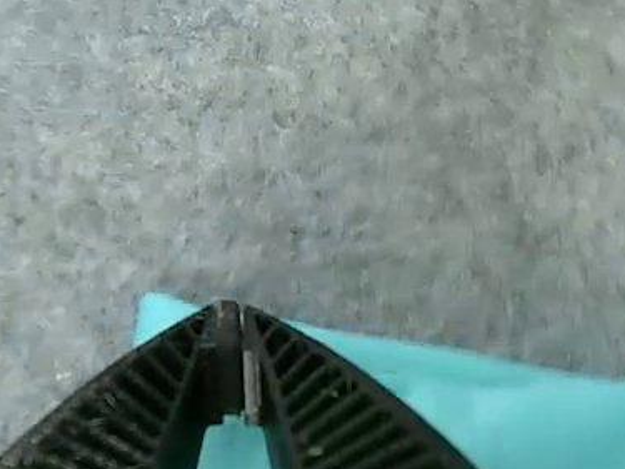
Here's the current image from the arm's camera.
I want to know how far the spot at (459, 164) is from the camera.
~16.9 centimetres

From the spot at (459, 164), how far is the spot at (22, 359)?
~10.0 centimetres

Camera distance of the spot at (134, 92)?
~15.4 centimetres

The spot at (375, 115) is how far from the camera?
~16.6 centimetres

